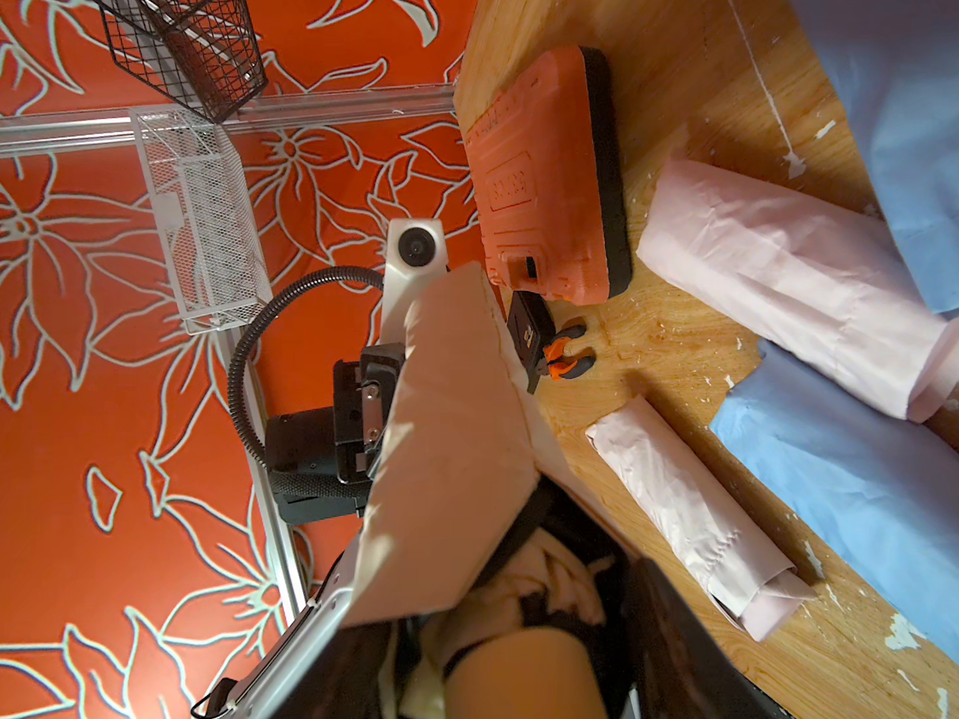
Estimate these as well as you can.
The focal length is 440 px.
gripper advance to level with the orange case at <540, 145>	339 mm
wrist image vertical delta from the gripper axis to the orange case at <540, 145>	54 mm up
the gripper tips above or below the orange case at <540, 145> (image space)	below
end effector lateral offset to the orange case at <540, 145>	14 mm to the right
